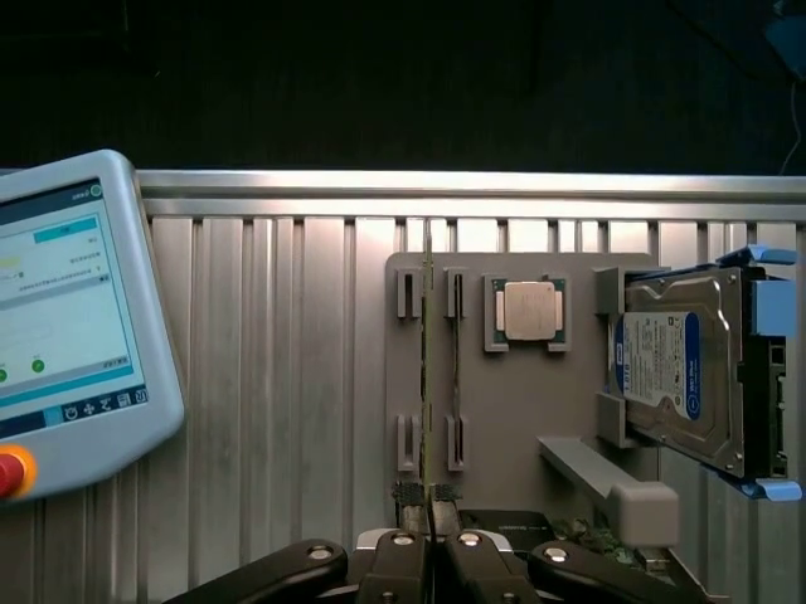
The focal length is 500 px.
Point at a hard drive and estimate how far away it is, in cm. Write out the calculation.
Location: (698, 371)
Opposite edges: (696, 268), (698, 460)
Apparent size = √((698 - 696)² + (460 - 268)²) = 192 px
Actual size ≈ 10.2 cm
Distance = focal length · actual size / apparent size = 500 · 10.2 / 192 = 26.6 cm
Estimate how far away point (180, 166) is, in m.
1.217
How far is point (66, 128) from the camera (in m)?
1.217
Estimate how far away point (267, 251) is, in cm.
38.7
